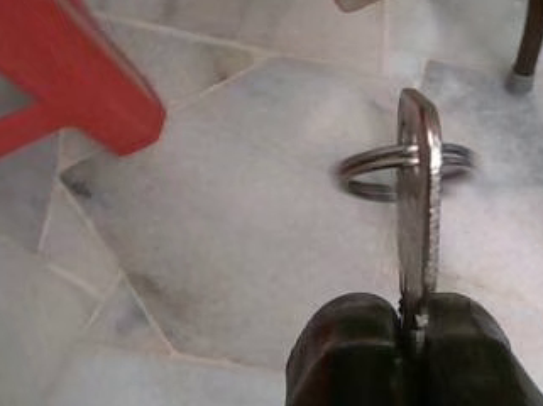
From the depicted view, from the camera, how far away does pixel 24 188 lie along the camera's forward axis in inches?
27.51

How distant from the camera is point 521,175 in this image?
662mm

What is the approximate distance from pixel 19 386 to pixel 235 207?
0.851ft

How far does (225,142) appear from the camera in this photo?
27.26 inches

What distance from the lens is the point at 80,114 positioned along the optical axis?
1.991ft

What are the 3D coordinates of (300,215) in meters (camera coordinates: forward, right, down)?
(0.668, 0.029, 0.013)

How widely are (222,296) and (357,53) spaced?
0.926 feet

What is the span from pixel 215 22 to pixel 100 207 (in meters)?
0.219

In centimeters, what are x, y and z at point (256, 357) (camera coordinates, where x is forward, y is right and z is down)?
(63.9, -1.4, 14.7)

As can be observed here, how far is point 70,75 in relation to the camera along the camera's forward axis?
1.833 ft

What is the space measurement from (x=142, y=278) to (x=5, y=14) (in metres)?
0.274

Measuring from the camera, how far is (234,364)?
639 mm

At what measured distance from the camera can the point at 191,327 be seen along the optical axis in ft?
2.134

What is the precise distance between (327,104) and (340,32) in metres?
0.078

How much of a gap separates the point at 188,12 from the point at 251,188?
0.195 metres

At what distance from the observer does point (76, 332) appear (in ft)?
2.158

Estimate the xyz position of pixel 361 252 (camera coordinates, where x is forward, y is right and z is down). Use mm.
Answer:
(654, 88, 49)

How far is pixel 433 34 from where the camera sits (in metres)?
0.701
